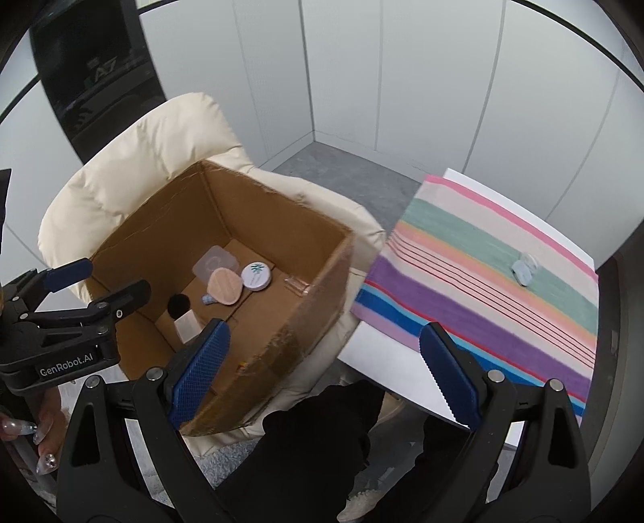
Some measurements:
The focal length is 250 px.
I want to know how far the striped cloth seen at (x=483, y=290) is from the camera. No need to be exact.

around 39 centimetres

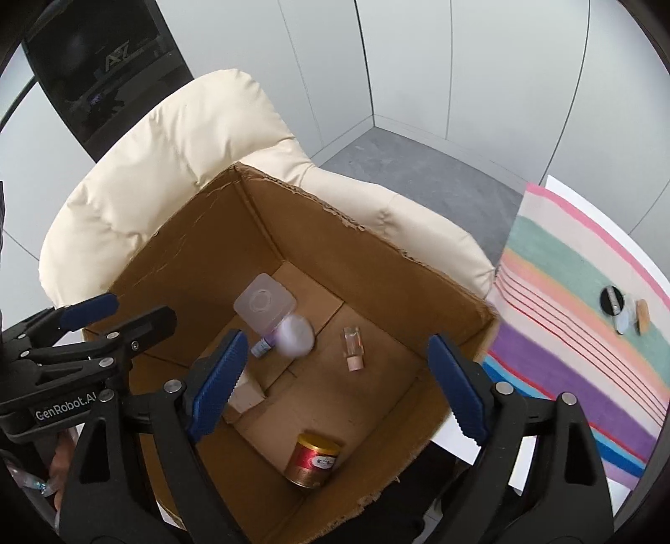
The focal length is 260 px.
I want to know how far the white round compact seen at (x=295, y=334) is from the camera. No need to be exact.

around 34 centimetres

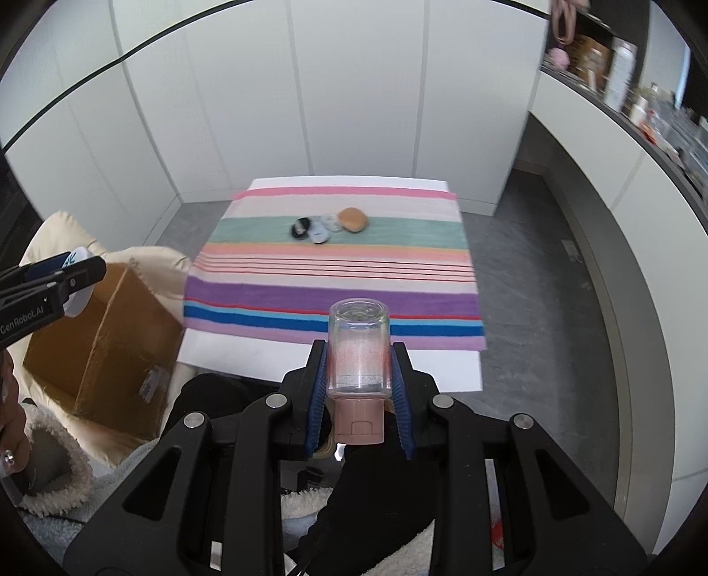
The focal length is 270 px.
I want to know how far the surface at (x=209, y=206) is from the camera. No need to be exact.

around 139 centimetres

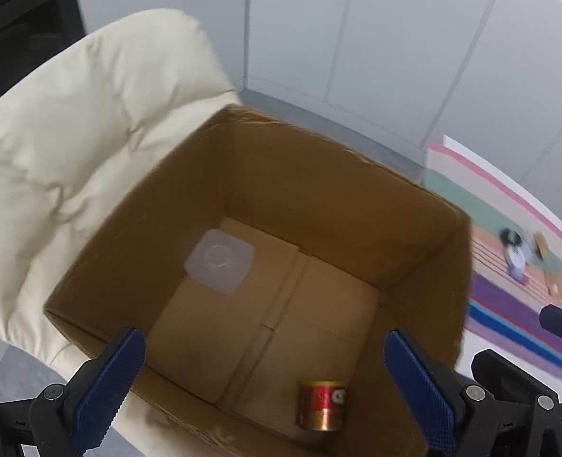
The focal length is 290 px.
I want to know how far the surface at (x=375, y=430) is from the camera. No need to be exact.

around 23 centimetres

